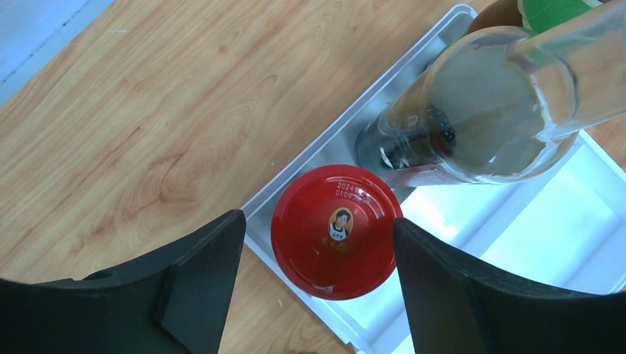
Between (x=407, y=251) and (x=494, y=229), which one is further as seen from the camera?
(x=494, y=229)

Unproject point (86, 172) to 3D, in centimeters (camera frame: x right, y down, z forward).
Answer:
(-20.3, -0.7, 27.5)

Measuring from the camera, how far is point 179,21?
286mm

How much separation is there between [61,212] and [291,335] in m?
0.23

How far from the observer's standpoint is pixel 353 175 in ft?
0.47

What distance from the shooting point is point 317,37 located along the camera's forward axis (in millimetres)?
297

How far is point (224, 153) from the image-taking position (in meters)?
0.29

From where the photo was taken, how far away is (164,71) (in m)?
0.28

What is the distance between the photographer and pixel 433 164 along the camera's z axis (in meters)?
0.15

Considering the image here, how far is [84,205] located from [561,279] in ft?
1.47

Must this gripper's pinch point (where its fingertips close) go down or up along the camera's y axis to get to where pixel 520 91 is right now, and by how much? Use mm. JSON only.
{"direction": "up", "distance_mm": 47}

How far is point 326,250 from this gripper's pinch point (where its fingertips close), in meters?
0.02

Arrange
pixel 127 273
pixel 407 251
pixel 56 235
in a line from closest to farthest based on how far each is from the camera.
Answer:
1. pixel 127 273
2. pixel 407 251
3. pixel 56 235

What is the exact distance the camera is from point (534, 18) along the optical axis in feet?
0.55

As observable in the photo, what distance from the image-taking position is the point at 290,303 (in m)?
0.29

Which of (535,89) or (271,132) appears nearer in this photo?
(535,89)

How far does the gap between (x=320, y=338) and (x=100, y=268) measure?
0.20 meters

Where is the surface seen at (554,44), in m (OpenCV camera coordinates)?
(0.065, -0.038, 0.087)

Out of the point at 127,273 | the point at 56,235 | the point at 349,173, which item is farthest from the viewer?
the point at 56,235

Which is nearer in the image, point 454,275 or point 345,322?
point 454,275

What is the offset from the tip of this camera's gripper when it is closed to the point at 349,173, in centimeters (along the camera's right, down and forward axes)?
(1.4, -2.1, -0.7)

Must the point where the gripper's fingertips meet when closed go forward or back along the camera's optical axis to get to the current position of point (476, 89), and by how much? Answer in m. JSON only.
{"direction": "back", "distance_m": 0.035}

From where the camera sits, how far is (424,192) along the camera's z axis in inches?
11.72

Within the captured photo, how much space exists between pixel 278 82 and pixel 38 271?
0.26 meters

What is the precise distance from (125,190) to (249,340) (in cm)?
17.2

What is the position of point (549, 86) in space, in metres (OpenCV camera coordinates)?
(0.066, -0.027, 0.090)

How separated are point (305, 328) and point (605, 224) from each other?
311 millimetres
